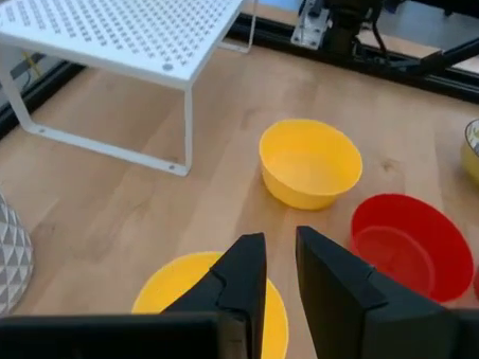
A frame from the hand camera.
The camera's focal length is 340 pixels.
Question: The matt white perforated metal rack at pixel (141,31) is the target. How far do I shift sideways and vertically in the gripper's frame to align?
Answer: The gripper should go 4.5 inches to the left and 3.0 inches up.

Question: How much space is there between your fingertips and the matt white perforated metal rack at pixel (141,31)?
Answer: Around 12.2 inches, I'd say.

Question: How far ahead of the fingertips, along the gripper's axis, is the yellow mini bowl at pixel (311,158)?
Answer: Looks like 12.9 inches.

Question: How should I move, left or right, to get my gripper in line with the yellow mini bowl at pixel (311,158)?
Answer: Hmm, right.

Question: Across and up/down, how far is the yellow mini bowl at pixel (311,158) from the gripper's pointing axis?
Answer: The sideways and vertical offset from the gripper's axis to the yellow mini bowl at pixel (311,158) is 2.9 inches to the right and 2.8 inches down.

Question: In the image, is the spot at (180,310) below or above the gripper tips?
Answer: The spot at (180,310) appears below the gripper tips in the image.

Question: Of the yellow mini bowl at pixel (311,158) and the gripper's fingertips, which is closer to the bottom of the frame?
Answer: The gripper's fingertips are closer to the bottom edge than the yellow mini bowl at pixel (311,158).

